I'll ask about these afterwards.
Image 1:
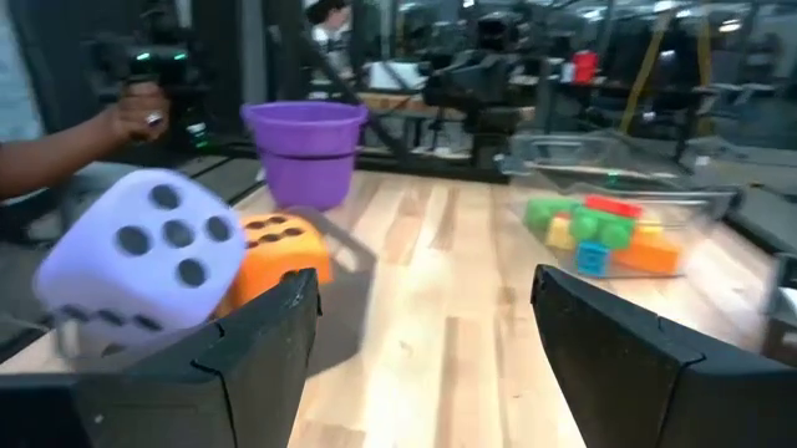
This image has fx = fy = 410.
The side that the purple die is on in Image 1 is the left.
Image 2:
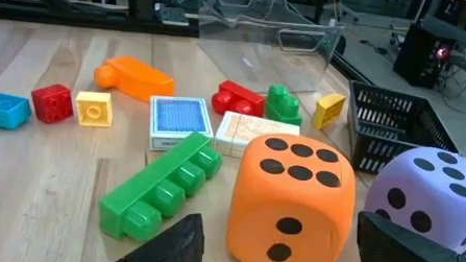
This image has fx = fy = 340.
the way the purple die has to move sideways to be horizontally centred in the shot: left.
